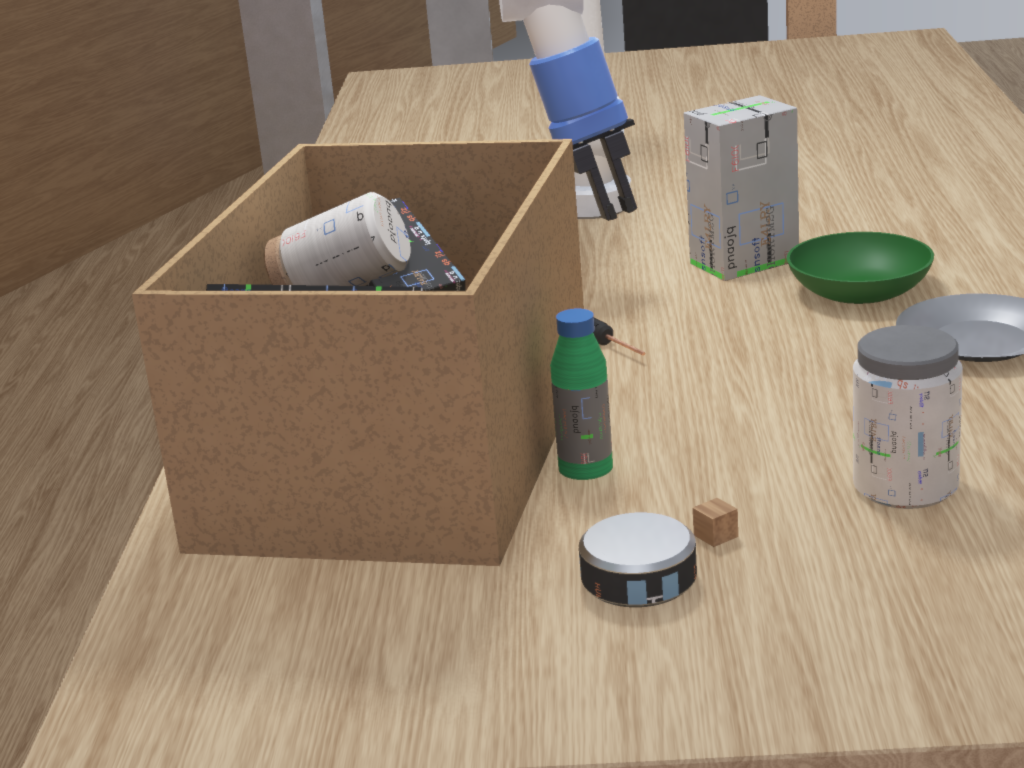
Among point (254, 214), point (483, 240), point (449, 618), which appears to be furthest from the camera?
point (483, 240)

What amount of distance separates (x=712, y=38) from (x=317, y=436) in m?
3.735

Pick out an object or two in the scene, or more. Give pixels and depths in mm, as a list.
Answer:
- cube (715, 522): 1284 mm
- bowl (860, 265): 1774 mm

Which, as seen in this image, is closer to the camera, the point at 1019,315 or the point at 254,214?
the point at 254,214

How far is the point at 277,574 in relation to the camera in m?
1.308

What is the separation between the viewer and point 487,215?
5.180ft

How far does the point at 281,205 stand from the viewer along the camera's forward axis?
1.537 metres

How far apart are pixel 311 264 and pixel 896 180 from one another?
894 millimetres

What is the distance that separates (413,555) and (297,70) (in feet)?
11.966

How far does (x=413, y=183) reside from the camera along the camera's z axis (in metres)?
1.581

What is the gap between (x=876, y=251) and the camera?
1775 mm

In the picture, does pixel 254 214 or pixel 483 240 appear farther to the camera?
pixel 483 240

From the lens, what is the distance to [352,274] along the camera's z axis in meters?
1.430

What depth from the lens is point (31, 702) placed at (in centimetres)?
267.6

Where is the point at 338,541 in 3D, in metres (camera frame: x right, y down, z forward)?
(-0.133, 0.121, 1.314)

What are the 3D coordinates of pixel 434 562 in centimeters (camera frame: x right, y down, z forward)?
(-5.9, 13.6, 130.3)

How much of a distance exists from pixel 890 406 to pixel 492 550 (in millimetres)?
318

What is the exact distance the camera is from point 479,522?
1279 mm
